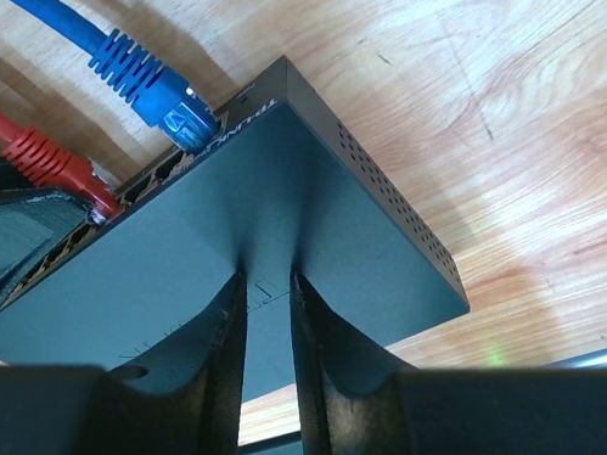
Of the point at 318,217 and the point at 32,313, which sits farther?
the point at 32,313

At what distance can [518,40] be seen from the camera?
0.123 metres

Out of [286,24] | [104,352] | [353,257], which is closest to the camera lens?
[286,24]

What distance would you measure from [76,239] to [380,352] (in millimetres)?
109

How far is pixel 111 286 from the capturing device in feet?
0.474

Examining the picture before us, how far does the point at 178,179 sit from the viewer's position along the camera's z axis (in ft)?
0.388

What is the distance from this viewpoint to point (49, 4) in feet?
0.339

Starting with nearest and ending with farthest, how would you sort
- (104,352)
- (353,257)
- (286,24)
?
(286,24), (353,257), (104,352)

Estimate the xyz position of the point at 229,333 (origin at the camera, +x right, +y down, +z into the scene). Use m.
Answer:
(-0.015, 0.022, 0.097)

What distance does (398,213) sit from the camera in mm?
138

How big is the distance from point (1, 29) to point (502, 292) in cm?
19.0

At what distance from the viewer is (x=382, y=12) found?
11.7cm

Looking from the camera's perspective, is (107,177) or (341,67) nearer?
(341,67)

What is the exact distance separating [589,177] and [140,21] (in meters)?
0.141

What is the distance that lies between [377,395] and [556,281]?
17.1 cm

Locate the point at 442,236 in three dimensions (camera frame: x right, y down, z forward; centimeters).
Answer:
(4.9, 0.3, 17.0)

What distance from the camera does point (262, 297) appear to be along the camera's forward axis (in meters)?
0.150

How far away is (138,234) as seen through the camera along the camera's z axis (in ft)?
0.426

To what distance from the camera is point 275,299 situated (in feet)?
0.492

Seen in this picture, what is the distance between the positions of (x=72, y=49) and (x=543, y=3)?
120mm

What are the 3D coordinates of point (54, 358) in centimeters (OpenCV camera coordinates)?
(-9.4, 4.9, 17.1)

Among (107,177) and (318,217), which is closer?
(318,217)

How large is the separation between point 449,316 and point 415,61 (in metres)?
0.083
